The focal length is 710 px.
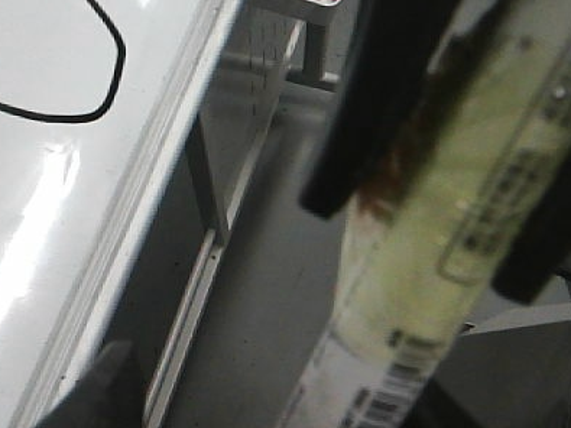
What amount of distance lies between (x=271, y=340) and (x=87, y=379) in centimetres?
91.9

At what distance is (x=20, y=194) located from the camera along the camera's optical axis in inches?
10.73

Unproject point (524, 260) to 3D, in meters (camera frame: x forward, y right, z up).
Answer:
(0.081, 0.027, -0.005)

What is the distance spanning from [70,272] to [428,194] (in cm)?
22.9

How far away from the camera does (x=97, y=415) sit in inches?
3.41

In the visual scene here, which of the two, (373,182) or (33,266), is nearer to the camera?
(373,182)

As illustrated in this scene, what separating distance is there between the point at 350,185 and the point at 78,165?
0.223 metres

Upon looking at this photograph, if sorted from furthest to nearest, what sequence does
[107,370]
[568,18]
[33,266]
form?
[33,266] > [107,370] > [568,18]

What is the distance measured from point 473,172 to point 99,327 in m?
0.227

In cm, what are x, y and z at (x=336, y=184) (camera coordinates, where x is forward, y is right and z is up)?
(8.9, 0.6, 0.4)

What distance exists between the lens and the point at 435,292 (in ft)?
0.258

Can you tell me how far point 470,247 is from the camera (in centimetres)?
7.6

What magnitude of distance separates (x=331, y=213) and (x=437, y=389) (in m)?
0.029

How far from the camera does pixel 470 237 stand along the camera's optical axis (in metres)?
0.076

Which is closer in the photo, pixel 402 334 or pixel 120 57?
pixel 402 334

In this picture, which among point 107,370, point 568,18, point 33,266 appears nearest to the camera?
point 568,18

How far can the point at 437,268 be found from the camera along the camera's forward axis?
0.254 feet

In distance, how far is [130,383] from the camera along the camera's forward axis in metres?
0.096

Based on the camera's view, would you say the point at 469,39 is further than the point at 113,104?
No

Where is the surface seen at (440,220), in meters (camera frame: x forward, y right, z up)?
(0.075, 0.016, -0.001)

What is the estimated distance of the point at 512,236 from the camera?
7.7 cm

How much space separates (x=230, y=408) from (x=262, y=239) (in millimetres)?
234

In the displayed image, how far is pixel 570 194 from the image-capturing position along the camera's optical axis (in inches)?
3.01
